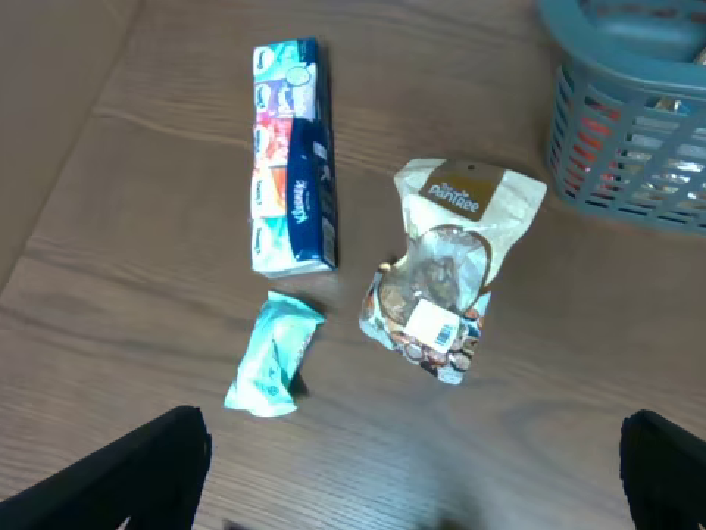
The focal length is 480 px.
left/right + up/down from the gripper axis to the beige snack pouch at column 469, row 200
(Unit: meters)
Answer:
Right: 0.056 meters and down: 0.078 meters
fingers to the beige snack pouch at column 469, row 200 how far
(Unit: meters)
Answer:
0.391 meters
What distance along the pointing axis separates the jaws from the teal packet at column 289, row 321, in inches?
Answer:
12.5 inches
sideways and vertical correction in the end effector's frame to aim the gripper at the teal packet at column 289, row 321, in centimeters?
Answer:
Left: 11.9 centimeters and down: 17.9 centimeters
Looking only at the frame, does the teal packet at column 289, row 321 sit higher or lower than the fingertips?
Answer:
Higher
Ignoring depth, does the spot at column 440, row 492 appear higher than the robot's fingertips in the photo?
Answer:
No
